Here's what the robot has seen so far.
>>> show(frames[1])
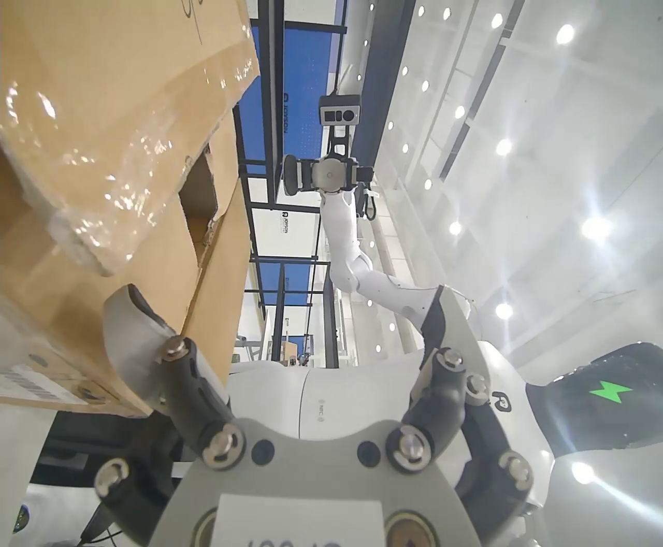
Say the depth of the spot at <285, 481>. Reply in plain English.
Roughly 5 cm.
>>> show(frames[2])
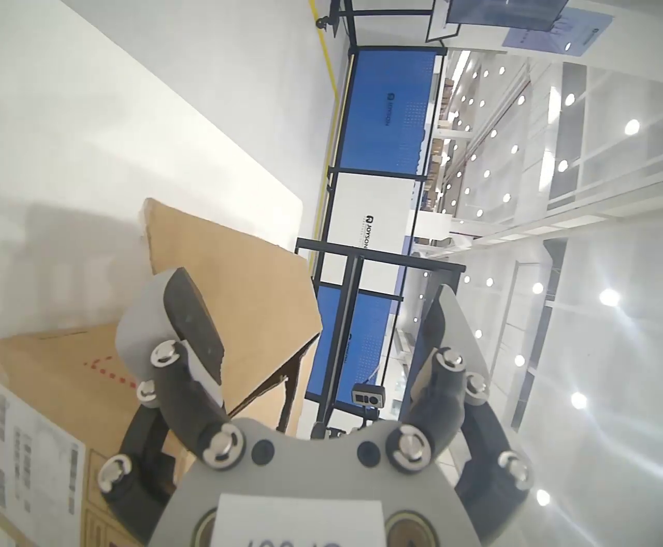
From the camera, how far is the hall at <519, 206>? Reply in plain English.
It's roughly 413 cm from the lens.
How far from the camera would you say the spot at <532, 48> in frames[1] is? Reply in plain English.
Close to 318 cm.
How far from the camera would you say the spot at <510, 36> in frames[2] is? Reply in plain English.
About 218 cm from the camera.
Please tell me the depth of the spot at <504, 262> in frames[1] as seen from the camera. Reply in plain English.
The spot at <504, 262> in frames[1] sits about 428 cm away.
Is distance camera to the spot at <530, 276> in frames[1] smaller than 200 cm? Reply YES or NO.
NO
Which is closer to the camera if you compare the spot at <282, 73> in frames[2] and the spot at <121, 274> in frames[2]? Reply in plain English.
The spot at <121, 274> in frames[2] is closer.
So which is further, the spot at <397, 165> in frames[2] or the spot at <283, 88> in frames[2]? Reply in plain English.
The spot at <397, 165> in frames[2], it's more distant.
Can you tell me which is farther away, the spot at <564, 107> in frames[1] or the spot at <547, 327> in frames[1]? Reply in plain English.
The more distant is the spot at <547, 327> in frames[1].
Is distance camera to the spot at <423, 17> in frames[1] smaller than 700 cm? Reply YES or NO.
YES
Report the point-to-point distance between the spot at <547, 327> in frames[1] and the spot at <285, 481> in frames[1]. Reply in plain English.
About 531 cm.
